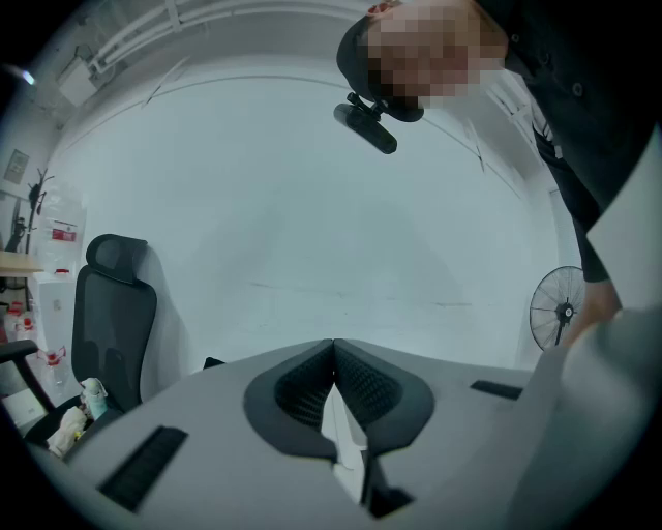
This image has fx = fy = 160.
Guess how far the point at (457, 329) is from the lens. In centimetres, please. A rough figure will do. Roughly 65 cm from the viewpoint.
If I drew a straight line from the point at (457, 329) to the point at (417, 186), how long would it be in centimetres? A rough figure will do. Roughly 75 cm.
What's the camera's distance to the point at (391, 129) in centimetres? A rough figure will do. 59 cm.
Measure how far the point at (392, 133) and the point at (237, 184) are from each other. In centimetres, please. A rough figure will do. It comes to 71 cm.
From where this photo was taken, how far away is the point at (237, 184) in centimetres? A rough figure will do. Maybe 46 cm.
Between the point at (392, 133) and the point at (250, 294), which is further from where the shot was taken? The point at (392, 133), I'd say.
Say whether the point at (321, 261) is located less than 34 cm from the camera that shot this. no
